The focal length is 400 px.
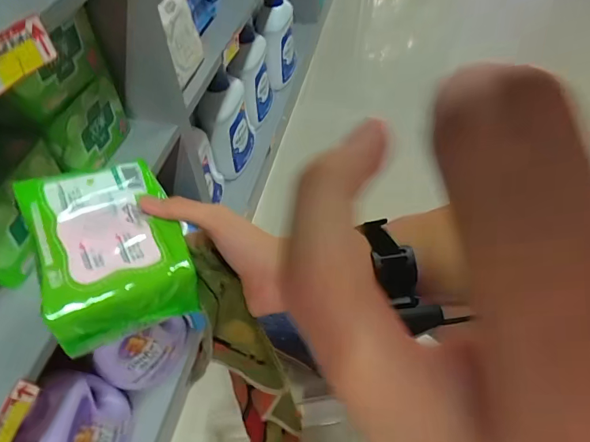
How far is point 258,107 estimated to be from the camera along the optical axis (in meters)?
1.218

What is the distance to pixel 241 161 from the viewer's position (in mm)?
1119

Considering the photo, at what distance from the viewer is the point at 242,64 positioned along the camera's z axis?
1086mm

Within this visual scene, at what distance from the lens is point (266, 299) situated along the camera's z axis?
344 mm

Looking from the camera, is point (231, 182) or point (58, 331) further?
point (231, 182)

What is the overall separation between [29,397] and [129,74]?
0.432 metres

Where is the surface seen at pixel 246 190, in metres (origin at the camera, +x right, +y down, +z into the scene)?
(-0.141, -0.087, 1.160)

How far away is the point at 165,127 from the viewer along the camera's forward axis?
62.9 cm

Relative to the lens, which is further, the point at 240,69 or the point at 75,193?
the point at 240,69

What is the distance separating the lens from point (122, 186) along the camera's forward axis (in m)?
0.337

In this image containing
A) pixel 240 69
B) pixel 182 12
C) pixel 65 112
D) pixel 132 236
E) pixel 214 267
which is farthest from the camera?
pixel 240 69

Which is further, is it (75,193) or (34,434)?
(34,434)

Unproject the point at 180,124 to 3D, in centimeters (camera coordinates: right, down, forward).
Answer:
(-18.4, -15.4, 64.6)

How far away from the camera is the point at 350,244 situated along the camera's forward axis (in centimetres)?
36.4

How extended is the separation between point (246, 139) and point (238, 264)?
80.8cm

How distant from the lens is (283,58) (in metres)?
1.321

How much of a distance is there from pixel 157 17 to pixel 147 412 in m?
0.705

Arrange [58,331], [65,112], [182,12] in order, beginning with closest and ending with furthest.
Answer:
[58,331] → [65,112] → [182,12]

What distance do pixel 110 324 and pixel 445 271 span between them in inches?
11.07

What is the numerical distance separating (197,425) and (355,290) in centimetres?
62.9

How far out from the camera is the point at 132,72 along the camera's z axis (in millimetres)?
574

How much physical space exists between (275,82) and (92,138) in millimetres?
939

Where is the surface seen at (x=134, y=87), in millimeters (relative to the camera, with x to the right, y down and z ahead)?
(-237, -196, 590)
